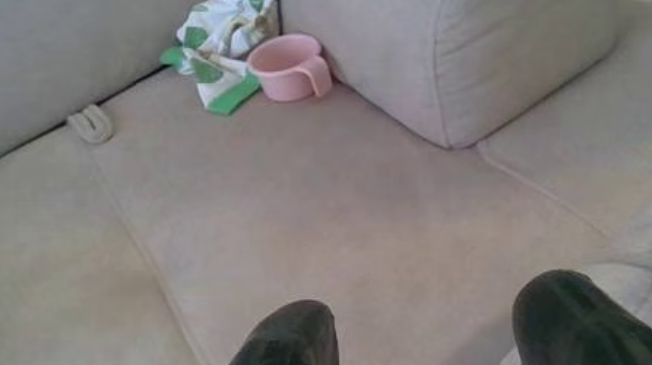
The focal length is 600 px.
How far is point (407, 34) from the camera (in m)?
0.474
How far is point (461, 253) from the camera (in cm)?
43.9
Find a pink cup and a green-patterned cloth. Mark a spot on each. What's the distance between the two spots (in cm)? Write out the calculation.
Pink cup: at (290, 67), depth ≈ 58.1 cm
Green-patterned cloth: at (225, 27), depth ≈ 68.0 cm
Difference across the image ≈ 11.7 cm
Depth difference = 68.0 - 58.1 = 9.9 cm
Distance = sqrt(difference across the image^2 + depth difference^2) = sqrt(11.7^2 + 9.9^2) = 15.3 cm
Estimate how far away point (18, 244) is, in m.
0.564
